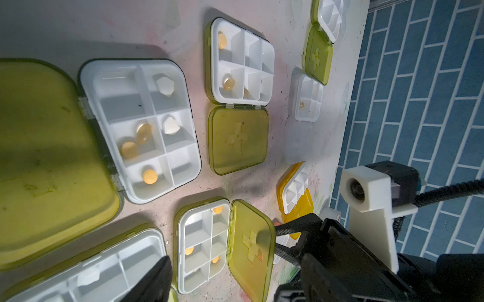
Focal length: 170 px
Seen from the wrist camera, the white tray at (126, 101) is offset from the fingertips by 0.072 metres left.
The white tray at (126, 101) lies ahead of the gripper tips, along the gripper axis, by 0.054 metres.
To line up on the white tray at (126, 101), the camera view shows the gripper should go up.
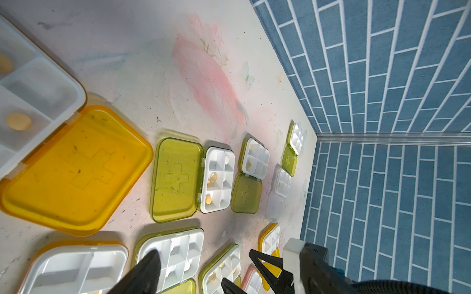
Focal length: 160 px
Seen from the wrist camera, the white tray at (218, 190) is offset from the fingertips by 0.019 metres left.
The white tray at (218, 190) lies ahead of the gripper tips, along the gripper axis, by 0.148 metres.
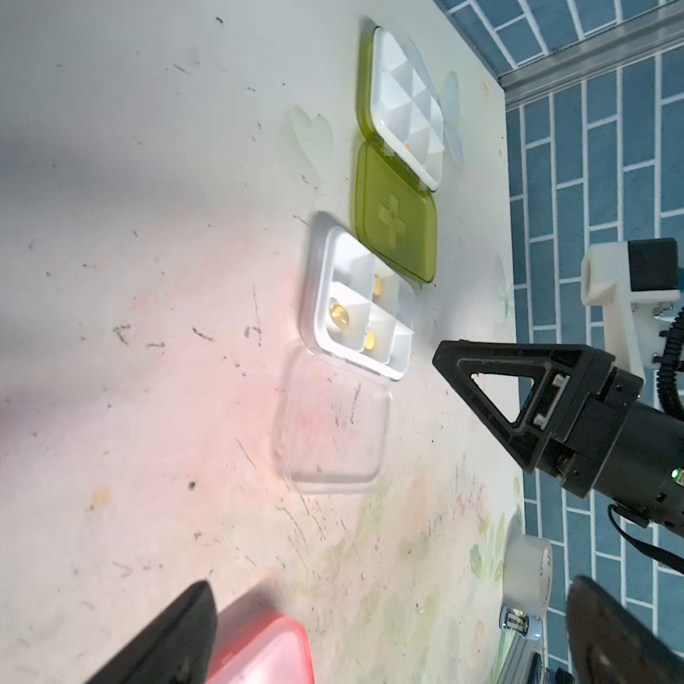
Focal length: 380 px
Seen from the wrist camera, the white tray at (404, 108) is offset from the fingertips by 0.010 metres right.
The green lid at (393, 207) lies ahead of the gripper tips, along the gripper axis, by 0.227 metres.
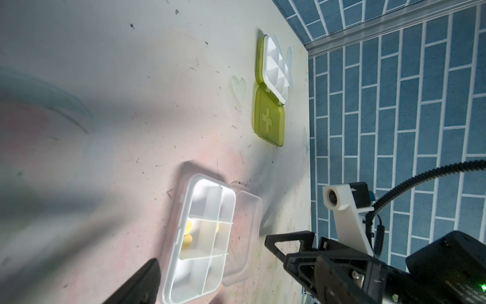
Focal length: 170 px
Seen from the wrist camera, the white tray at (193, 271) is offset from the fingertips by 0.040 metres left.
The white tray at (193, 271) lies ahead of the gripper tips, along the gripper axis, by 0.035 metres.
